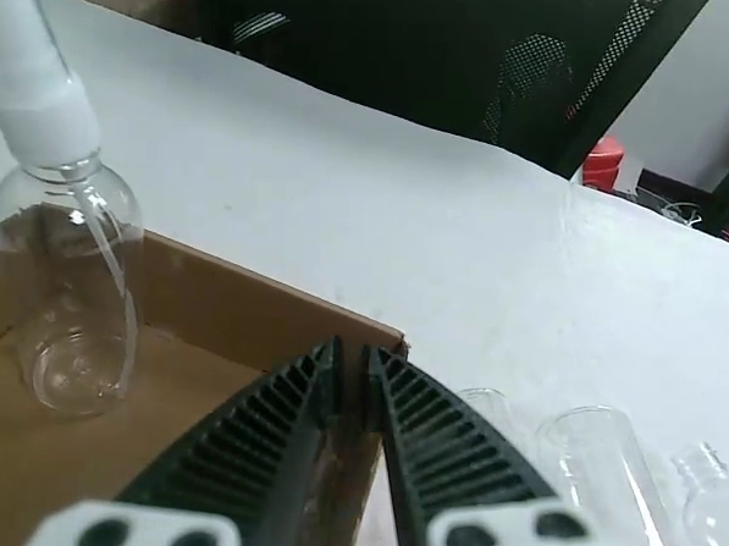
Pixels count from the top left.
(1) What distance separates the box at (271,303) from the camera, in centimetres?
Solution: It's 20.9 cm away.
(2) What distance separates the spot at (680,386) from the camera, in centimetres?
Solution: It's 30.6 cm away.
(3) What distance separates the spot at (110,481) from the camera, in centimetres?
Solution: It's 19.7 cm away.
(4) What distance separates the spot at (468,172) from the camera, in centimetres?
Solution: It's 41.8 cm away.
(5) What distance separates the spot at (217,264) from the camera, in centimetres?
Solution: It's 20.6 cm away.
(6) What distance separates the spot at (574,43) from the camera, in centimetres?
Solution: It's 47.0 cm away.
(7) The spot at (485,211) and the spot at (213,260): which of them is farther from the lens?
Solution: It's the spot at (485,211).
(8) Using depth, how far is the spot at (485,211) from the box at (271,303), in centimetres?
Solution: 21.9 cm
